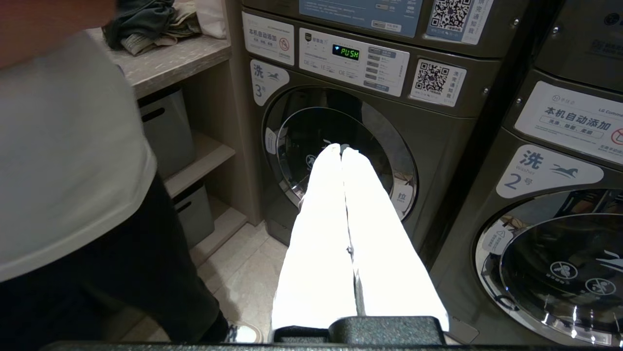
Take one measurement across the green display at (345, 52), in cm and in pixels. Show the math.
Real span ≈ 6.7 cm
Edges: (333, 49), (359, 56)
Apparent span = √((359 − 333)² + (56 − 49)²) = 27 px
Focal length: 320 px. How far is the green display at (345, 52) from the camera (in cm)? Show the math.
Depth = focal length × real span ÷ apparent span = 320 × 6.7 ÷ 27 = 79.4 cm
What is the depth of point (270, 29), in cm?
84.9
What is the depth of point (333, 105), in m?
0.89
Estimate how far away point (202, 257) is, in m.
1.45
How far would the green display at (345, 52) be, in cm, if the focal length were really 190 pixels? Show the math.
Depth = focal length × real span ÷ apparent span = 190 × 6.7 ÷ 27 = 47.1 cm
